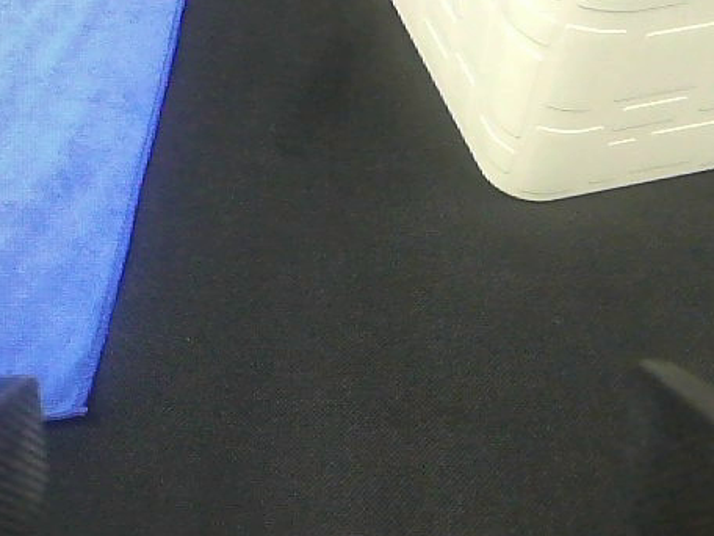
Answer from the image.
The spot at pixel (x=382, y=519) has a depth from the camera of 34.9 cm.
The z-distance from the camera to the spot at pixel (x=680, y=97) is 38.6 cm.
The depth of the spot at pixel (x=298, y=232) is 44.5 cm.
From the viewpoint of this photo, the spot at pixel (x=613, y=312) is 41.4 cm away.
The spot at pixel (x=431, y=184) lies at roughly 46.7 cm from the camera.
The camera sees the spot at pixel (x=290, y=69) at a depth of 53.3 cm.
